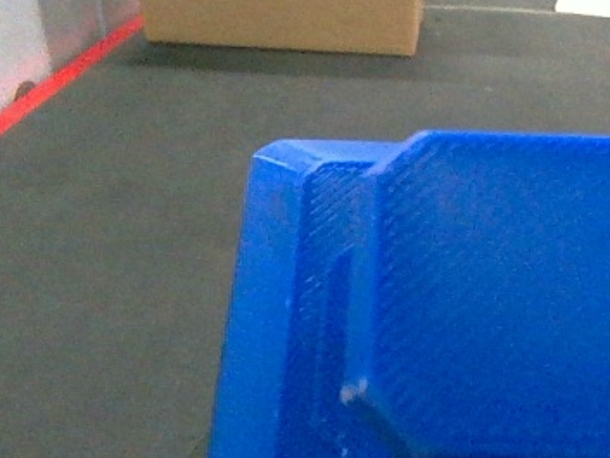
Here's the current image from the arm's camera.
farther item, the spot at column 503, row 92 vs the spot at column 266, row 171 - The spot at column 503, row 92.
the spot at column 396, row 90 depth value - 1016mm.
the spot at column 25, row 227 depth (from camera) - 712mm.
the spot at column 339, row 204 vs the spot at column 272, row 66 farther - The spot at column 272, row 66.
